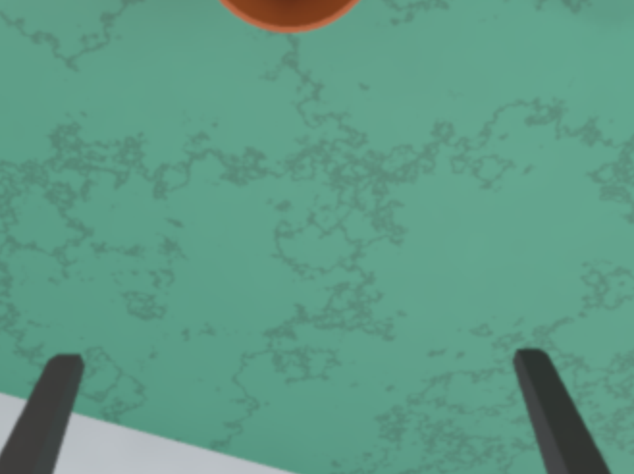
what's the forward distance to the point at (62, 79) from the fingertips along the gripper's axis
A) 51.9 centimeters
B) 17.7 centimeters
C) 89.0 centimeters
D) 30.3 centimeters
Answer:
D) 30.3 centimeters
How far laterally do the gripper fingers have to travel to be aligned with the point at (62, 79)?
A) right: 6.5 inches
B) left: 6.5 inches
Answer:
B) left: 6.5 inches
